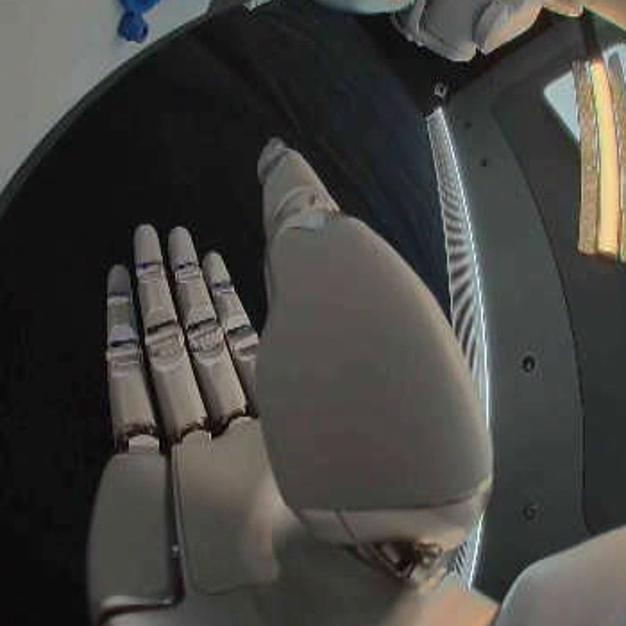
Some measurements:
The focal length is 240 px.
Find the depth of the spot at pixel (270, 118). [m] Reply in plain English. Answer: The camera is 0.69 m from the spot at pixel (270, 118).
Report the depth value at the spot at pixel (512, 285). [m] Reply in plain English. Answer: Maybe 1.26 m.
For my depth test, please say which of the spot at pixel (505, 317) and the spot at pixel (414, 65) is the farther object. Reply in plain English. Answer: The farther one is the spot at pixel (414, 65).
Which one is farther, camera-wise: the spot at pixel (244, 117) or the spot at pixel (378, 185)? Reply in plain English. Answer: It's the spot at pixel (378, 185).
How far away does the spot at pixel (456, 285) sit from the point where this was shot? [m] Reply in plain English. Answer: 1.48 m, roughly.
What is the direct line distance between the spot at pixel (244, 117) and the spot at pixel (414, 65)? [m] Reply in plain English. Answer: About 2.45 m apart.
